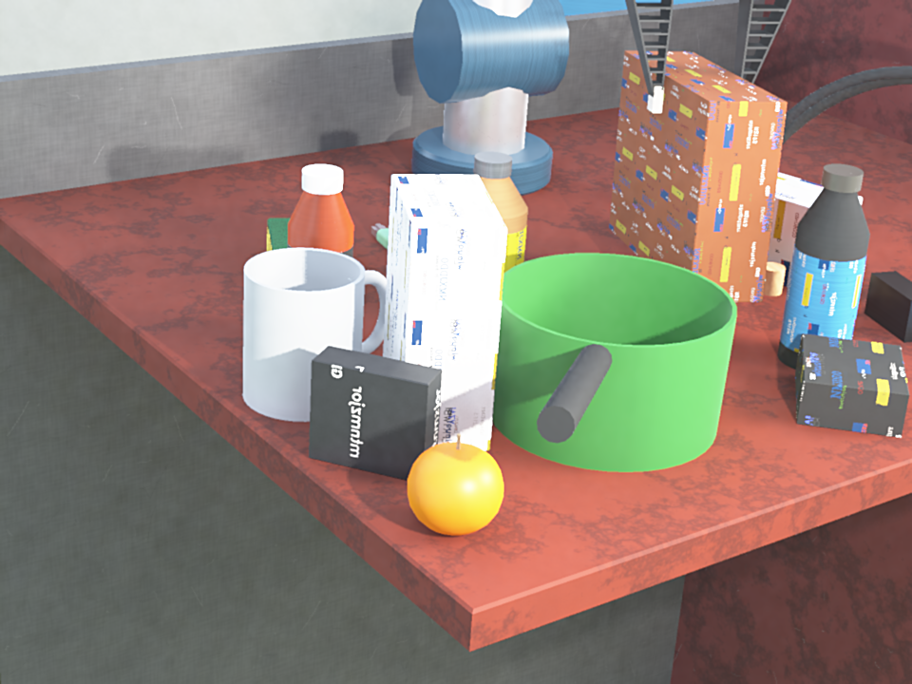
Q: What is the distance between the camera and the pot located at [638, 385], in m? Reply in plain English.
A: The distance between the camera and the pot located at [638, 385] comes out to 1.10 metres.
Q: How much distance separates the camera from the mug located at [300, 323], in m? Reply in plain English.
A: From the lens, the mug located at [300, 323] is about 1.14 metres away.
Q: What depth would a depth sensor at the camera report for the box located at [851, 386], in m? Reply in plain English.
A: The z-distance from the camera to the box located at [851, 386] is 1.20 metres.
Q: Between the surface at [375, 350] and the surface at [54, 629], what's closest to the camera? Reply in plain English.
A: Of the two, the surface at [375, 350] and the surface at [54, 629], the one nearest the camera is the surface at [375, 350].
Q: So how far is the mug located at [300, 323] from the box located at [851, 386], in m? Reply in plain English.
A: Taking depth into account, the mug located at [300, 323] and the box located at [851, 386] are 0.40 metres apart.
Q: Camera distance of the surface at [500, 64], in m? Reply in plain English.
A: In this image, the depth of the surface at [500, 64] is roughly 1.59 metres.
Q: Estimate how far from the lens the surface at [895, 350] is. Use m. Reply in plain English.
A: From the lens, the surface at [895, 350] is about 1.26 metres away.
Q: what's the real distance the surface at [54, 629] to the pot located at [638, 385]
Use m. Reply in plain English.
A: The 3D distance between the surface at [54, 629] and the pot located at [638, 385] comes to 0.90 metres.
